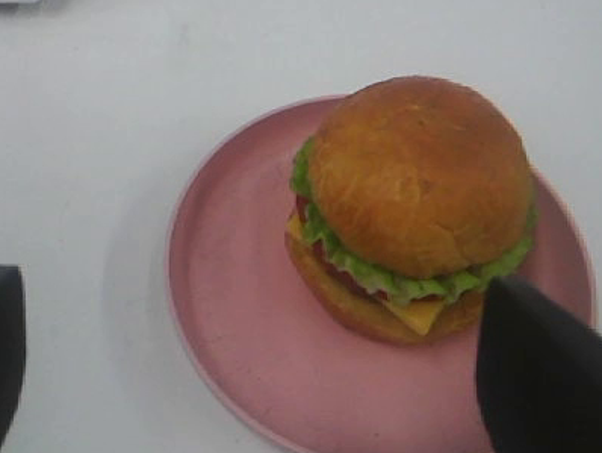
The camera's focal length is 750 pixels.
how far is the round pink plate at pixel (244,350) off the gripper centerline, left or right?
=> left 0.4 cm
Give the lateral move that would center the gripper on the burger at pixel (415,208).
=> right 6.7 cm
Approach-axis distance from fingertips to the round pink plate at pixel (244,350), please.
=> ~19.4 cm
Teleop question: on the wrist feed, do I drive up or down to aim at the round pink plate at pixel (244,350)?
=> down
